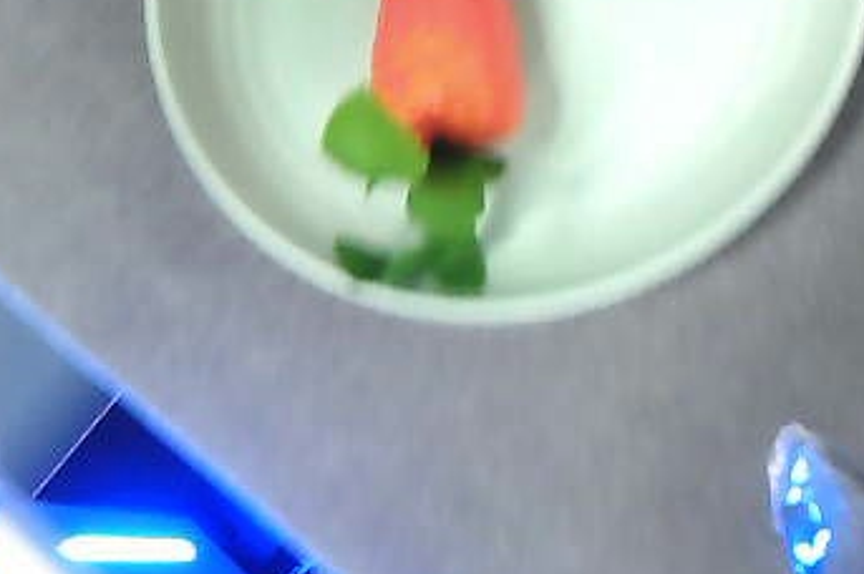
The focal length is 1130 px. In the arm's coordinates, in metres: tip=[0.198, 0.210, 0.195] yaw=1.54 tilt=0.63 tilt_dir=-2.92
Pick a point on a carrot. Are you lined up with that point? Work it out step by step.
Carrot: pixel (449, 69)
Spot straight below the gripper: (507, 488)
Offset right in the image ≈ -0.008 m
Offset up in the image ≈ 0.102 m
Image right, in the arm's axes = (cos(yaw), sin(yaw)) = (cos(1.54), sin(1.54)) = (0.031, 1.000)
Image up, in the arm's axes = (-sin(yaw), cos(yaw)) = (-1.000, 0.031)
Move = offset right · image right + offset up · image up = -0.008 · (0.031, 1.000) + 0.102 · (-1.000, 0.031) = (-0.102, -0.005) m
Target = tip + move = (0.198, 0.210) + (-0.102, -0.005) = (0.096, 0.205) m
Distance to move = √((-0.102)² + (-0.005)²) = 0.102 m
Lined up (within 0.02 m)? 0.102 ≥ 0.02, so no
